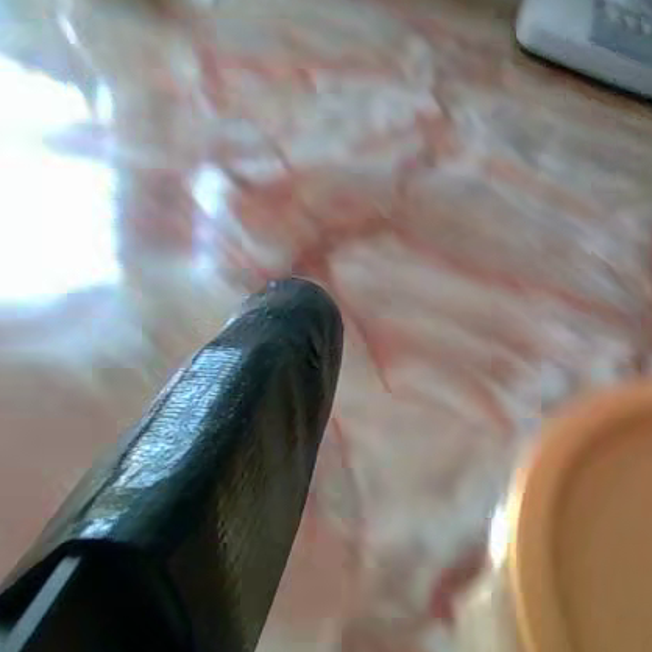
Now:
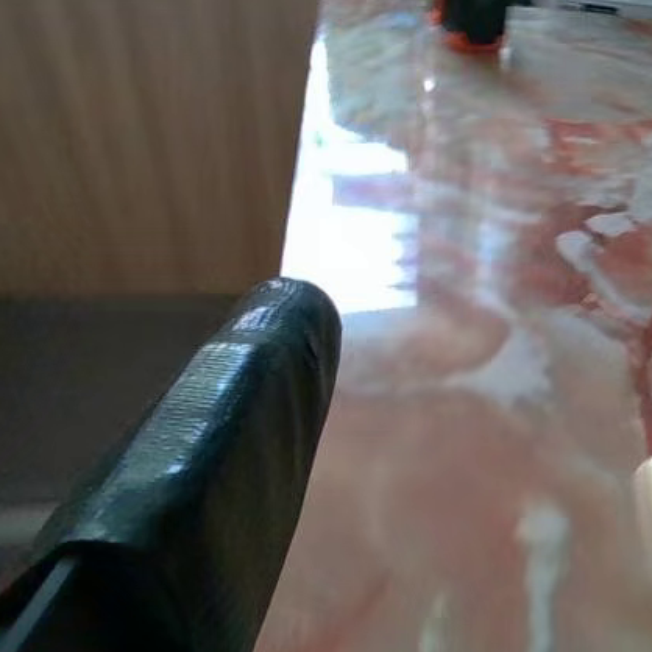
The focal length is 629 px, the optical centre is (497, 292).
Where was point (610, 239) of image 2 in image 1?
[254, 183]
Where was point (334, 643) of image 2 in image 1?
out of view
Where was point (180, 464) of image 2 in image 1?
on the gripper
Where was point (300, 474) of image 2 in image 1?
on the gripper
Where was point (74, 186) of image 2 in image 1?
out of view
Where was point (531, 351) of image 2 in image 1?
[136, 305]
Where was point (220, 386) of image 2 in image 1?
on the gripper
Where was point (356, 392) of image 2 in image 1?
out of view
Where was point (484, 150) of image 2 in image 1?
[114, 79]
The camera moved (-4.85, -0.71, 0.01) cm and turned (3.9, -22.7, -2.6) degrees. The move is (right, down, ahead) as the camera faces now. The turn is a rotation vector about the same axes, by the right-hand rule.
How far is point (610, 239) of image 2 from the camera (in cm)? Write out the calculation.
Match in image 1: (254, 183)
Lens distortion: small
With the camera's turn undone = (254, 183) rotated by (-3.9, 22.7, 2.6) degrees = (519, 228)
Parallax in x = 519 − 610 = -91 px
Pixels from centre = 519 − 497 = 22 px
Depth = (focal length × move right − pixels from centre × move ahead) ÷ parallax = (629 × (-4.85) − 22 × 0.01) ÷ (-91) = (-3050.65 − 0.22) ÷ (-91) = -3050.87 ÷ (-91) = 33.5 cm
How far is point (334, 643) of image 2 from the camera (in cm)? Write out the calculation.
Match in image 1: out of view, so can't triangulate
Depth ≈ 16.2 cm
